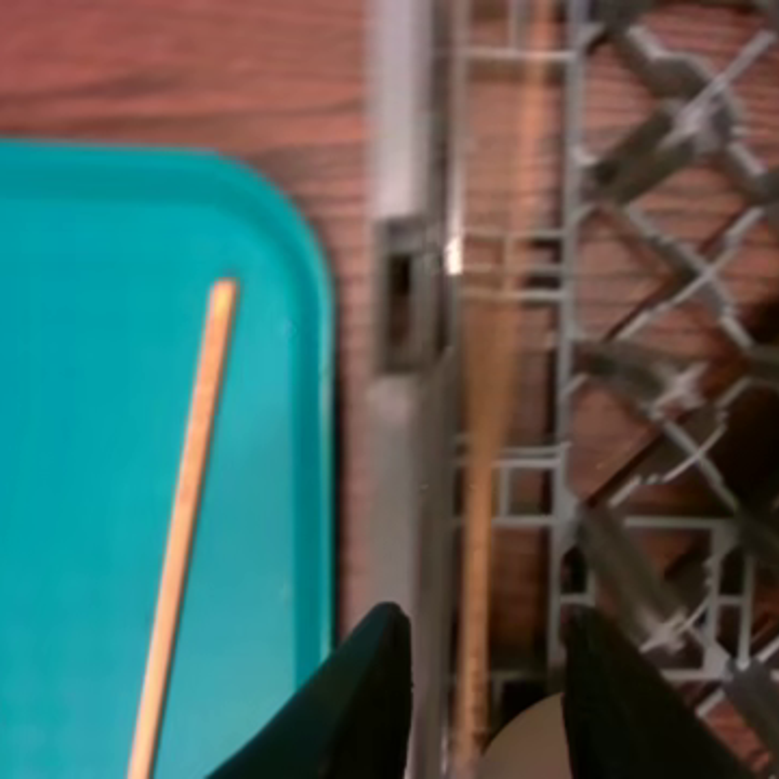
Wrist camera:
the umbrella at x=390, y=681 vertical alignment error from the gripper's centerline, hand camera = not in view
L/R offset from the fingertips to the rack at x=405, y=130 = left 0.015m
